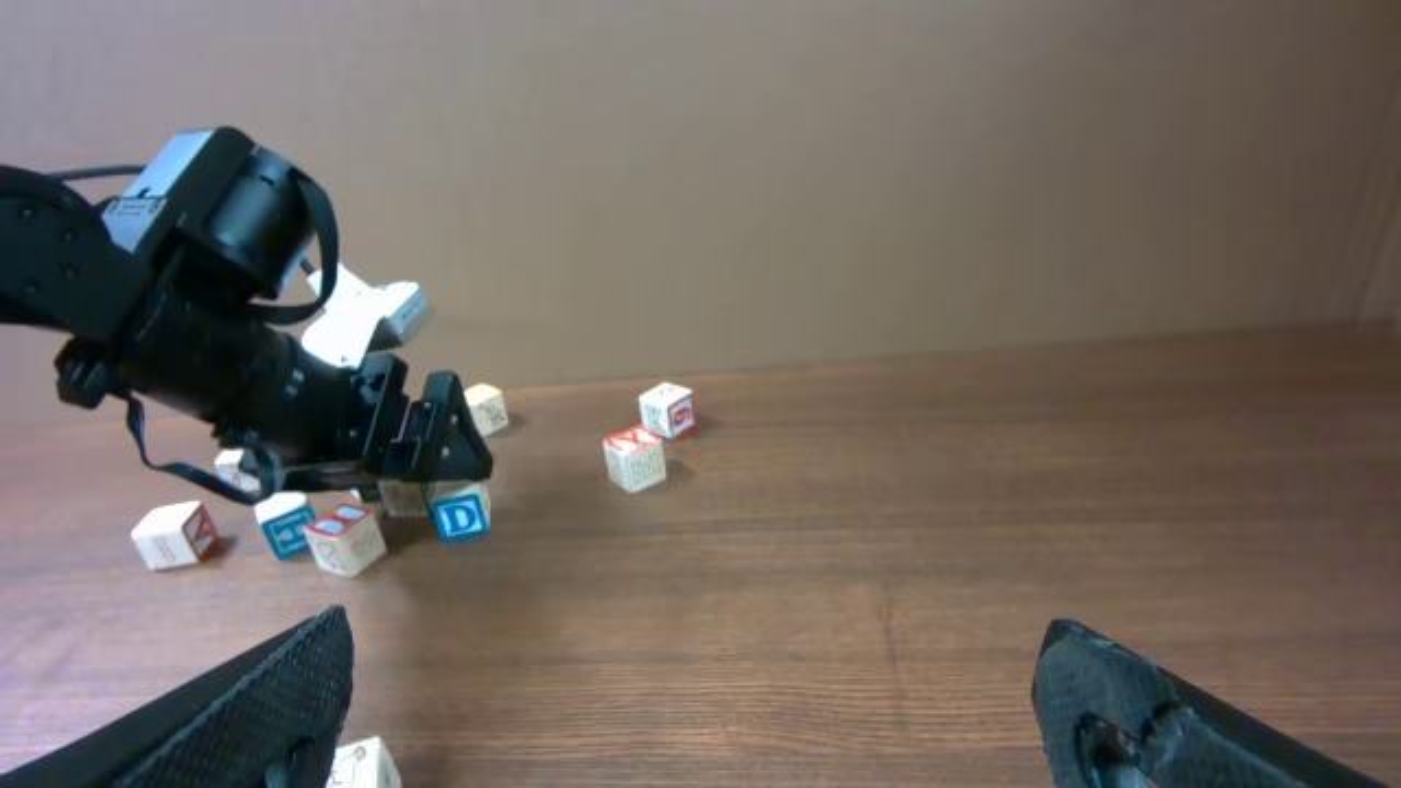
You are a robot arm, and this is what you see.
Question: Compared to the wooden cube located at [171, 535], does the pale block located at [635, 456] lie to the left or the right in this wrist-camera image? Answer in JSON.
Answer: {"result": "right"}

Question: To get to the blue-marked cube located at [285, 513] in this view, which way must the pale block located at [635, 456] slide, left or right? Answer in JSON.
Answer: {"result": "left"}

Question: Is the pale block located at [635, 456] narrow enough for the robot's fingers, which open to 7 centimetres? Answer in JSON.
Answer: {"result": true}

